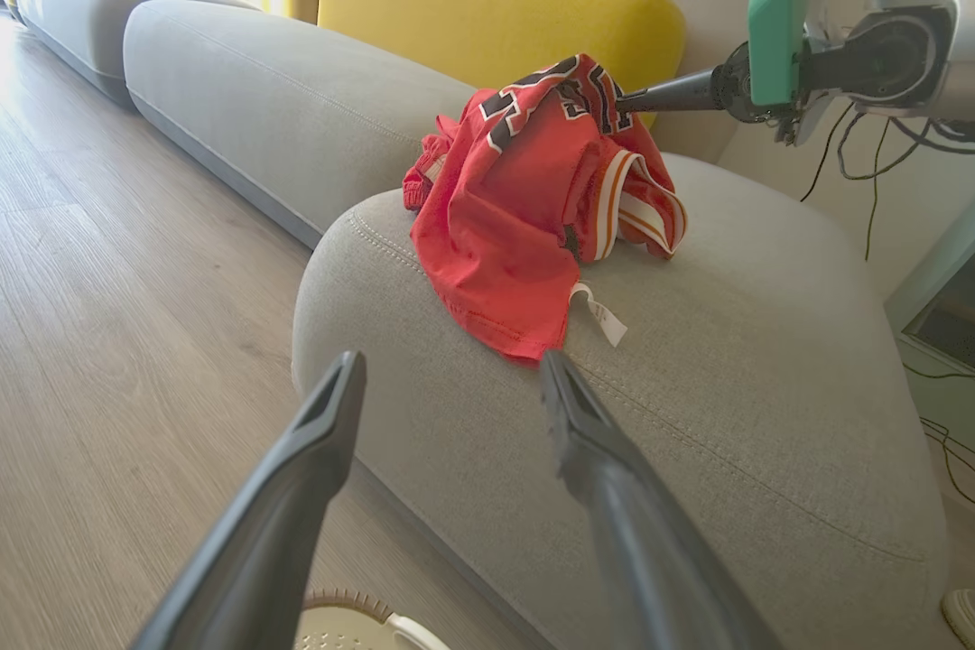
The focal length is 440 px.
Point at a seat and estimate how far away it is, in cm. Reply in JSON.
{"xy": [702, 379], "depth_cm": 31.9}
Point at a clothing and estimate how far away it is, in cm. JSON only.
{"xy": [514, 218], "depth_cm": 33.6}
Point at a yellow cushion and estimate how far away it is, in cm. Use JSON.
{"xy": [504, 27], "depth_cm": 110.1}
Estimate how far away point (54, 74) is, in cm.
151.4
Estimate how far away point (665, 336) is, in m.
0.345
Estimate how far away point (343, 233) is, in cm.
42.3
